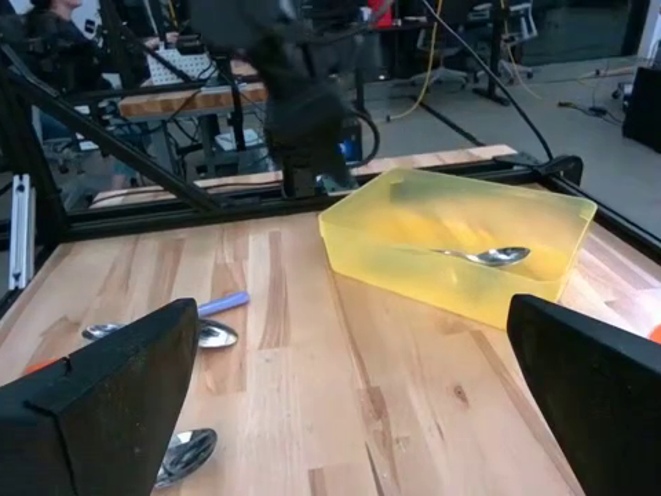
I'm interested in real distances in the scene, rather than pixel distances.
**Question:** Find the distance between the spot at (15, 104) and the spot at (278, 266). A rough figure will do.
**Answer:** The vector from the spot at (15, 104) to the spot at (278, 266) has a length of 15 inches.

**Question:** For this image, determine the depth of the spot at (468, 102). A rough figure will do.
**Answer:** The range from the camera to the spot at (468, 102) is 177 inches.

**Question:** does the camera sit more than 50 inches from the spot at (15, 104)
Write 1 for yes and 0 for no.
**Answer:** 0

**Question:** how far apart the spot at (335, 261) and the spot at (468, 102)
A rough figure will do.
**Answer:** Measured in 3D, the distance from the spot at (335, 261) to the spot at (468, 102) is 175 inches.

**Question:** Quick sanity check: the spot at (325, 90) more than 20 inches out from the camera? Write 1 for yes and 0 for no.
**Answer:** 0

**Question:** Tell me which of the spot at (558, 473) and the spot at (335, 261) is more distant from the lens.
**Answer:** Between the spot at (558, 473) and the spot at (335, 261), the one lying at greater depth is the spot at (335, 261).

